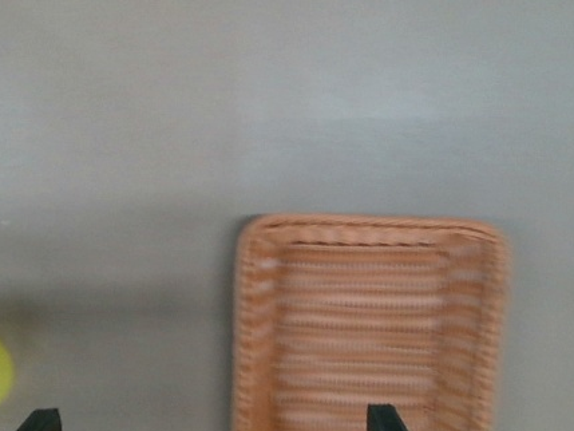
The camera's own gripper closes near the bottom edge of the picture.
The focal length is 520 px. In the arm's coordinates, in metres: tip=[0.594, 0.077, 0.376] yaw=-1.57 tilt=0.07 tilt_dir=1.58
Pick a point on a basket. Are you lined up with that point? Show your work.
Basket: at (360, 311)
Going straight down, the gripper lands at: (258, 249)
Error right in the picture ≈ 0.104 m
Error up in the picture ≈ -0.073 m
Picture right, in the arm's axes = (cos(yaw), sin(yaw)) = (cos(-1.57), sin(-1.57)) = (0.001, -1.000)
Picture up, in the arm's axes = (-sin(yaw), cos(yaw)) = (1.000, 0.001)
Move = error right × picture right + error up × picture up = 0.104 × (0.001, -1.000) + (-0.073) × (1.000, 0.001) = (-0.073, -0.104) m
New position = tip + move = (0.594, 0.077) + (-0.073, -0.104) = (0.521, -0.027) m
Distance to move = √((-0.073)² + (-0.104)²) = 0.127 m
Lined up (within 0.02 m)? 0.127 ≥ 0.02, so no
